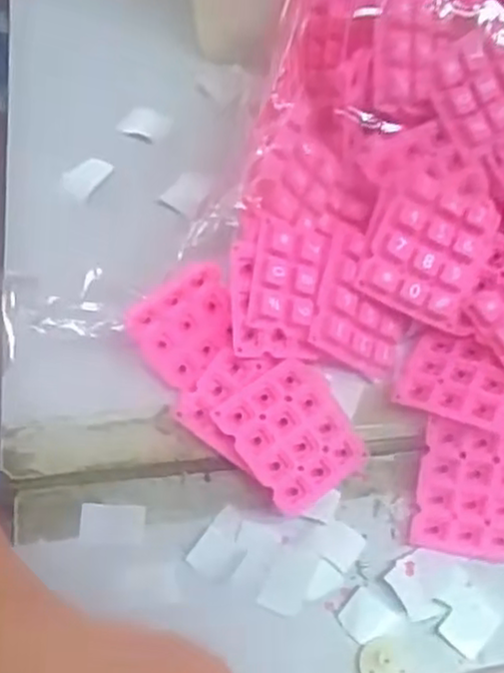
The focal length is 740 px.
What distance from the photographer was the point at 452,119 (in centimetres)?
36.9

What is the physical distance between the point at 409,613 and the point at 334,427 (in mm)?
90

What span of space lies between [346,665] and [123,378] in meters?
0.169

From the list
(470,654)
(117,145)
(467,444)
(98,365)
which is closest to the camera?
(470,654)

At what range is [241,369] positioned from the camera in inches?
13.56

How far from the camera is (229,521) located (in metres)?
0.331

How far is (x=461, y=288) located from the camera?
0.340 metres

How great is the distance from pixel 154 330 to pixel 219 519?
91mm

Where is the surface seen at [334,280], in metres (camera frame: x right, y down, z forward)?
(0.039, -0.023, 0.347)

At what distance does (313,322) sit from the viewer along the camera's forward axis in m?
0.343

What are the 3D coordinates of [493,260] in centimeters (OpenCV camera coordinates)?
(11.2, -3.3, 34.9)

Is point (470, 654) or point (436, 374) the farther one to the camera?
point (436, 374)

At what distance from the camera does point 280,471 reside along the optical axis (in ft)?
1.052

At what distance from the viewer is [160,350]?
0.353 meters

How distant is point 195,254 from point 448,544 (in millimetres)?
174

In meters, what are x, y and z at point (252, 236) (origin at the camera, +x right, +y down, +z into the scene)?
(0.001, -0.042, 0.354)

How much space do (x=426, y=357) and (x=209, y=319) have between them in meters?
0.105

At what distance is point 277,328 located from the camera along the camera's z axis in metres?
0.343

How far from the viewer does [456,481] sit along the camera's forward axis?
0.327 metres

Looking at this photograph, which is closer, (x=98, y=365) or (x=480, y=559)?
(x=480, y=559)

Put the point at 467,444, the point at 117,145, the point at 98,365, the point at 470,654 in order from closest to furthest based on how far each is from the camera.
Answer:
the point at 470,654
the point at 467,444
the point at 98,365
the point at 117,145

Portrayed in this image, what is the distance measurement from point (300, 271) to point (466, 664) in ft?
0.622

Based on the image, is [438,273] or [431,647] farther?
[438,273]
